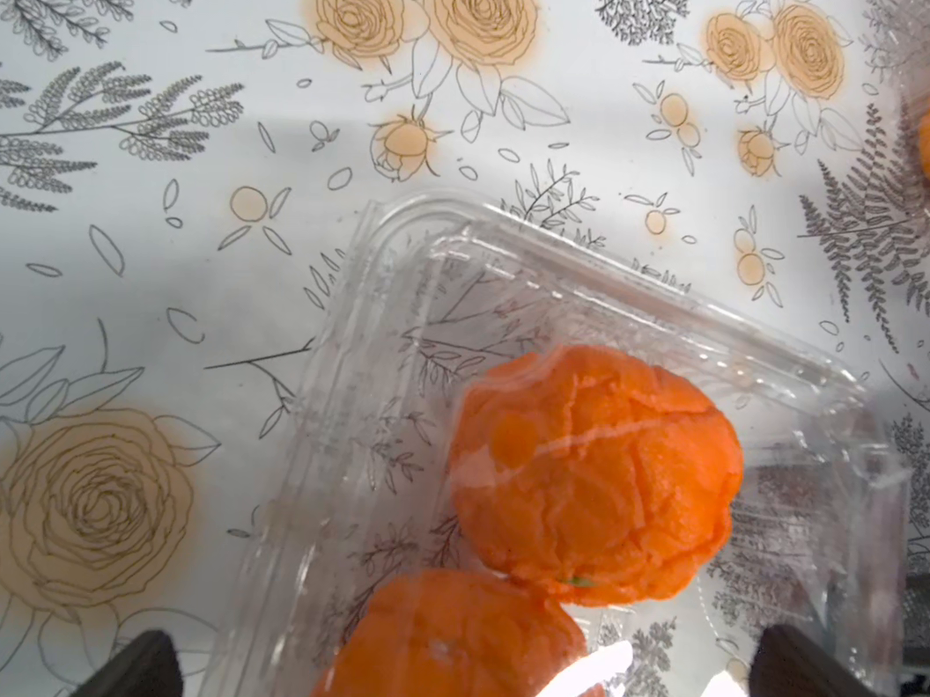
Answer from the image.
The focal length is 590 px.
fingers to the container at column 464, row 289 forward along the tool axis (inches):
4
